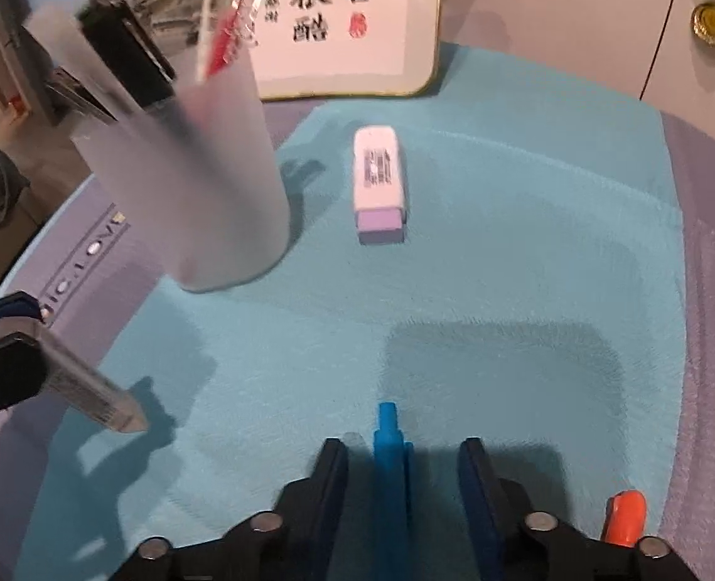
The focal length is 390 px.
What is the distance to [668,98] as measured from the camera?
13.92 inches

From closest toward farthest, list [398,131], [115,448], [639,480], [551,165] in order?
[639,480], [115,448], [551,165], [398,131]

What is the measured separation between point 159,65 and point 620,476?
8.17 inches

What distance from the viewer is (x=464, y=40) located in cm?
48.7

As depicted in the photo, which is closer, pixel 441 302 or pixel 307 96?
pixel 441 302

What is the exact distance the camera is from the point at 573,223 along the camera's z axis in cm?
17.5

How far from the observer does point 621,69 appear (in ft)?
1.23

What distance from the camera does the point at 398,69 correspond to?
247 mm

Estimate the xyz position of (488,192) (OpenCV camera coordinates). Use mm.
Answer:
(67, -53, 192)

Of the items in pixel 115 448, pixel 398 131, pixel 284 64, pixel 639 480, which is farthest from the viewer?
pixel 284 64

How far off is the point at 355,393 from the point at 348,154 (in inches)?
5.76

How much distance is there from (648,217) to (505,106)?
131 mm

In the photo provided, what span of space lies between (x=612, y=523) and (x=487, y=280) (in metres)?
0.11

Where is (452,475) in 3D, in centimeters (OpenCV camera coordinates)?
(3.1, 6.1, 11.6)

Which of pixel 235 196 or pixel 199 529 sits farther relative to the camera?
pixel 235 196

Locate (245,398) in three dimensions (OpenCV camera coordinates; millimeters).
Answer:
(-44, 40, 141)

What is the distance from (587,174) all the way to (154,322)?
252mm

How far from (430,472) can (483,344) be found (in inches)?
2.10

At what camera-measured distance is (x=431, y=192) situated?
195mm

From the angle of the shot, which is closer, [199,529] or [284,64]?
[199,529]

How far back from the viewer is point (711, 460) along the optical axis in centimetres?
9.7

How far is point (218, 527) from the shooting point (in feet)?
0.37

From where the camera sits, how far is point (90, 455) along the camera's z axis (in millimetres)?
132
